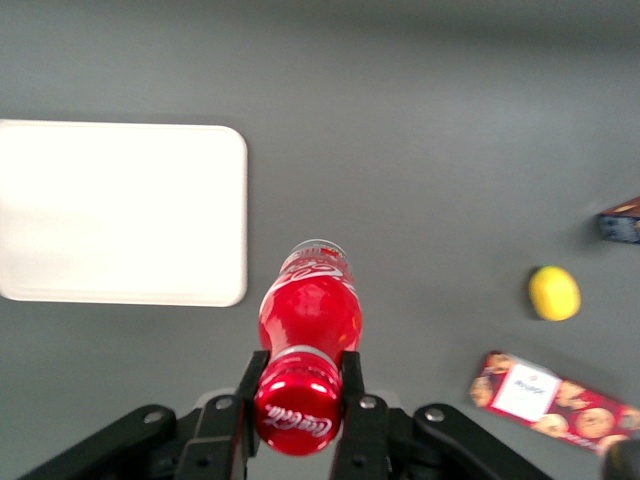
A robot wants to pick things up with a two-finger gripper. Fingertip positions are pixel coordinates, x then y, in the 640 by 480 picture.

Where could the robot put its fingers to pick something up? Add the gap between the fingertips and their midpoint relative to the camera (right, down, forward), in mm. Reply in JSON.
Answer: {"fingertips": [[536, 319], [560, 264]], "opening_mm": 90, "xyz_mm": [336, 78, 574]}

